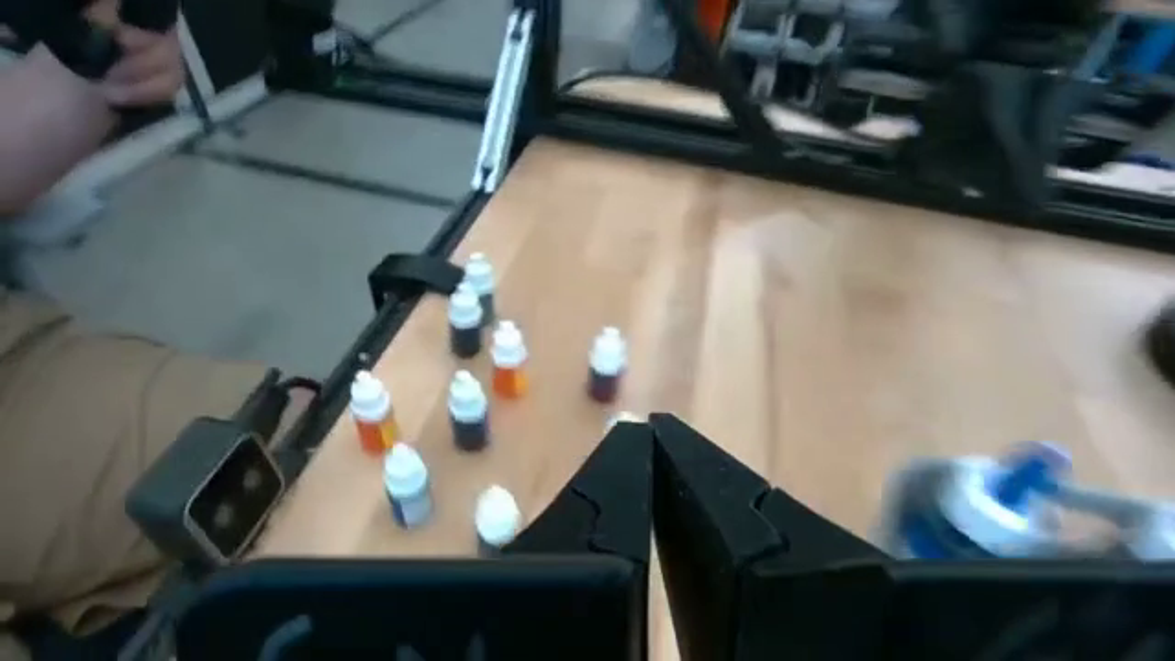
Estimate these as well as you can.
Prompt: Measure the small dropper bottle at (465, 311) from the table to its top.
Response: The small dropper bottle at (465, 311) stands 41 millimetres high.

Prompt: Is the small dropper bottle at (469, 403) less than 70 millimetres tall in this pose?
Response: Yes.

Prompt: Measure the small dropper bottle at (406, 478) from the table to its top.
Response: The small dropper bottle at (406, 478) stands 45 millimetres high.

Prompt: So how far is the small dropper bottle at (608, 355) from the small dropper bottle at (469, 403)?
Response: The 3D distance between the small dropper bottle at (608, 355) and the small dropper bottle at (469, 403) comes to 77 millimetres.

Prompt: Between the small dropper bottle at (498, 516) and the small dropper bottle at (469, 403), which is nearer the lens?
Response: Of the small dropper bottle at (469, 403) and the small dropper bottle at (498, 516), the camera is closer to the small dropper bottle at (498, 516).

